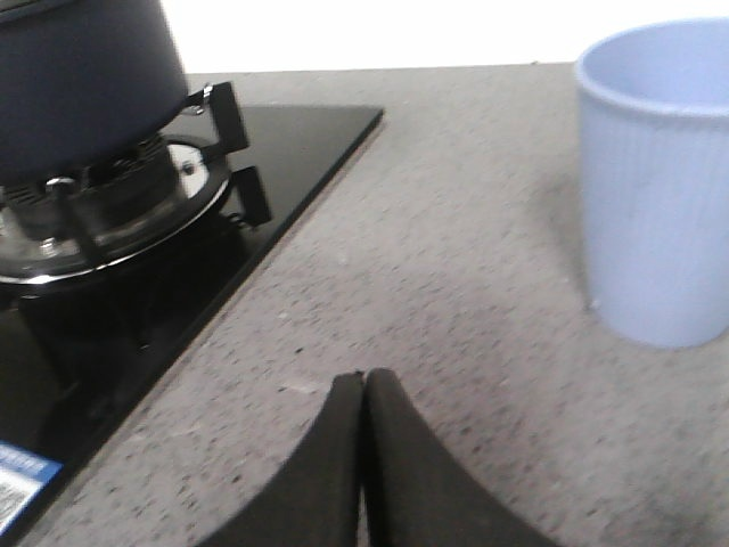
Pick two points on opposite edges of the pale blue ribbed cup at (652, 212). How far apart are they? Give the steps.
Real size ≈ 12.2 cm
Endpoints: (652, 25), (652, 344)
Size in pixels = 344 - 25 = 319 px
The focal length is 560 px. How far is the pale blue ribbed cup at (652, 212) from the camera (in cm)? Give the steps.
Distance = focal length · real size / size in pixels = 560 · 12.2 / 319 = 21.4 cm
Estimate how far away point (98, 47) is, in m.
0.286
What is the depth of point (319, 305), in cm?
28.3
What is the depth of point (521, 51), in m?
0.491
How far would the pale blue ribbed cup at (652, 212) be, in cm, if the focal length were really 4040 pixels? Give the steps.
Distance = focal length · real size / size in pixels = 4040 · 12.2 / 319 = 154.5 cm
